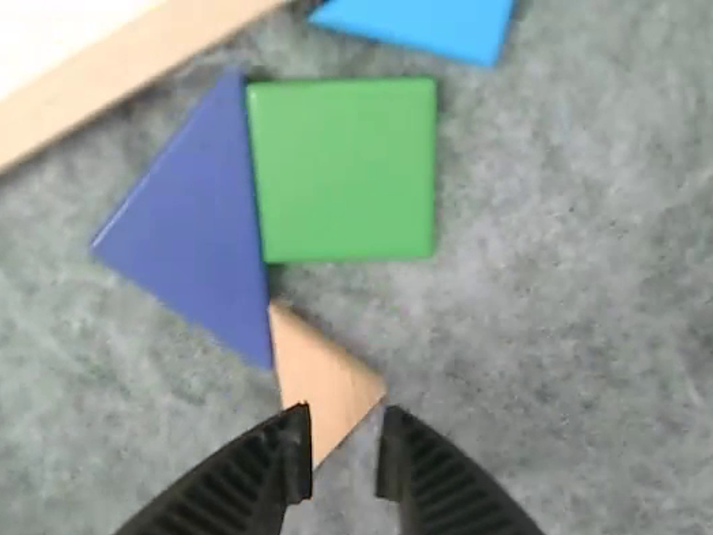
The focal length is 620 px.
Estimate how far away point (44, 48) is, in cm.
11.5
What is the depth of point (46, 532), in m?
0.165
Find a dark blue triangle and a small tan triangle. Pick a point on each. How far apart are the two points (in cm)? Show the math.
Dark blue triangle: pixel (197, 238), depth ≈ 12.6 cm
Small tan triangle: pixel (320, 375), depth ≈ 14.1 cm
Difference in the image plane ≈ 3.8 cm
Depth difference = 14.1 − 12.6 = 1.5 cm
Total distance = √(difference in the image plane² + depth difference²) = √(3.8² + 1.5²) = 4.1 cm
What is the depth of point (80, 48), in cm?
11.5
